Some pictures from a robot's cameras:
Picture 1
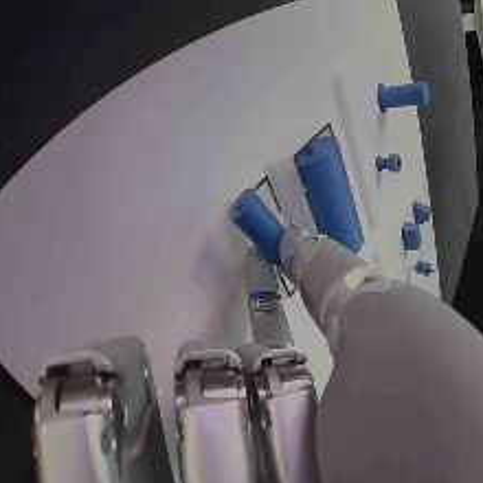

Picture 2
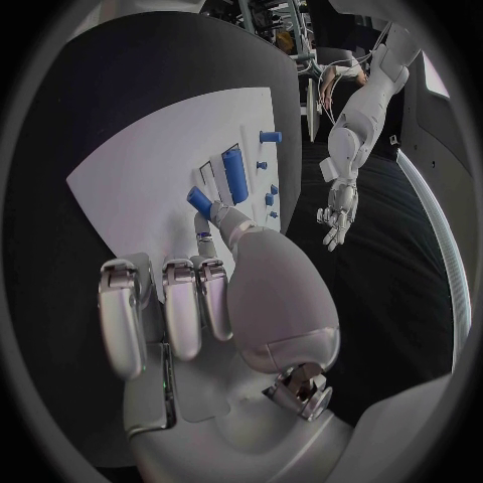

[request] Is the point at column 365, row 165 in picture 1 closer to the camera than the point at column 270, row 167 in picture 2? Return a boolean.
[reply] true
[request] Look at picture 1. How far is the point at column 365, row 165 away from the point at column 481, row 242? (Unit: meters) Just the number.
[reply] 1.087
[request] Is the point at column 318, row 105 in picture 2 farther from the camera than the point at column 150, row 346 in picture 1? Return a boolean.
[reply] true
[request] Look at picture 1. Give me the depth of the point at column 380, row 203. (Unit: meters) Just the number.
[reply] 0.248
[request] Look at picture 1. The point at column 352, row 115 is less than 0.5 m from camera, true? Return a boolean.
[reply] true
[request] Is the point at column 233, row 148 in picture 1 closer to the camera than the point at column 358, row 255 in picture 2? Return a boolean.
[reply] true
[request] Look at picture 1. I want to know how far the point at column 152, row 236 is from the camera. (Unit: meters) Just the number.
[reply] 0.135
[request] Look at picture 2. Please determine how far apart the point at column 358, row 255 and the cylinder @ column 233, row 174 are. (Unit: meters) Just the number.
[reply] 1.174
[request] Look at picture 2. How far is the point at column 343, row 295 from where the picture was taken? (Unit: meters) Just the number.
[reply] 0.692
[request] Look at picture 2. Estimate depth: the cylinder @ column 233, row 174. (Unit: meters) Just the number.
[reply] 0.174
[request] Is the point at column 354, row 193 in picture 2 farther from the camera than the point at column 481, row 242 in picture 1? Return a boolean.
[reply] false
